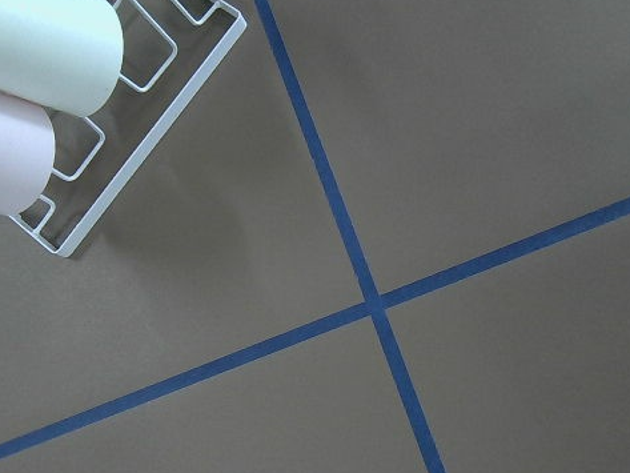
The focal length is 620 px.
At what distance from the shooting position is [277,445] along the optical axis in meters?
0.395

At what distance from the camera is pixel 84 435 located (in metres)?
0.430

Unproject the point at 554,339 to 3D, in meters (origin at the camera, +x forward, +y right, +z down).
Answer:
(0.370, 0.145, 0.062)

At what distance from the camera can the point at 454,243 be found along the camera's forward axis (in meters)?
0.400

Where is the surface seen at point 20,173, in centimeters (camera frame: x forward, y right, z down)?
(37.6, -17.5, -3.7)

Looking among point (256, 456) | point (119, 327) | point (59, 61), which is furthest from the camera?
point (119, 327)

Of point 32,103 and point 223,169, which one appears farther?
point 223,169

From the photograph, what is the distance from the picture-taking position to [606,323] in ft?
1.198

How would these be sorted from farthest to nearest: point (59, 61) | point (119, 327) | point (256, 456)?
point (119, 327) → point (256, 456) → point (59, 61)

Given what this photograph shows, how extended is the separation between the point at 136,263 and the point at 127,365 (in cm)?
7.4

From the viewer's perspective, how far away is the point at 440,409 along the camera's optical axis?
1.233 feet

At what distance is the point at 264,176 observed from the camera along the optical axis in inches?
17.53

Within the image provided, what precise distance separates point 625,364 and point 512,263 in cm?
8.8

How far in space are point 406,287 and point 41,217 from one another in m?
0.282

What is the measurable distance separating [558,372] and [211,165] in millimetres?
275

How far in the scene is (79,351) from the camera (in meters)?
0.447

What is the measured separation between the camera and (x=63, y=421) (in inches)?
17.19

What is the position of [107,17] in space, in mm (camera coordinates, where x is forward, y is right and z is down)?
(388, -126, -133)

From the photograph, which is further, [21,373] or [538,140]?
[21,373]

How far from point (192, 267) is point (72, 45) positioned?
0.524 ft

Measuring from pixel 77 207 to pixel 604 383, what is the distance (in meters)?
0.382

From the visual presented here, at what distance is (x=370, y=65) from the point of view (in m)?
0.447

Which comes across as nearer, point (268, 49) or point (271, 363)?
point (271, 363)
